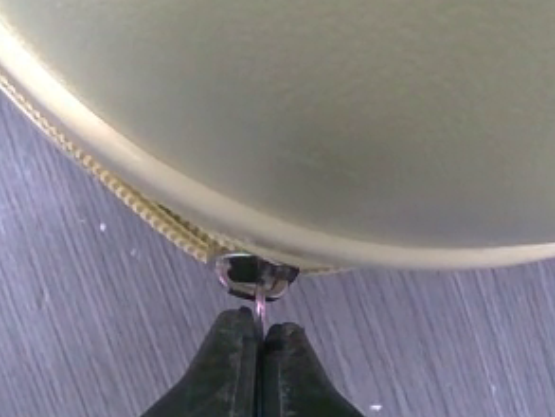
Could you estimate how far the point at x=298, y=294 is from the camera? It's roughly 0.255 m from the lens.
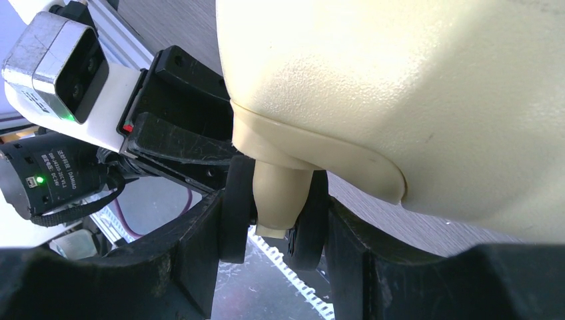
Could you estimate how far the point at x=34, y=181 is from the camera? It's roughly 0.190 m from the lens.
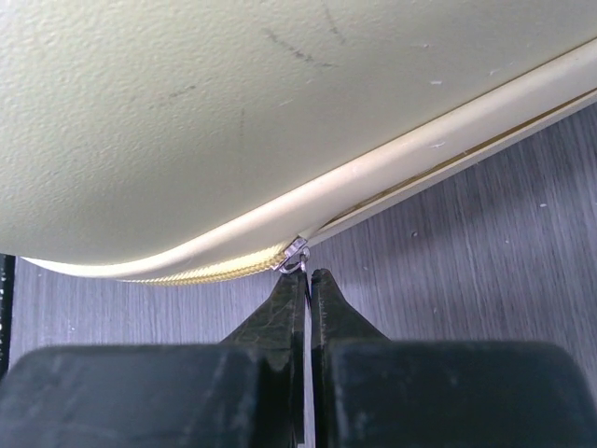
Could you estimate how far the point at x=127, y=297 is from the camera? It's roughly 0.285 m from the lens.
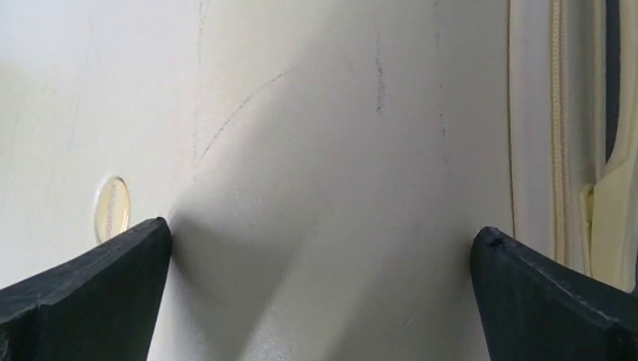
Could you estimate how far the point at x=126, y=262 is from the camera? It's roughly 0.117 m from the lens.
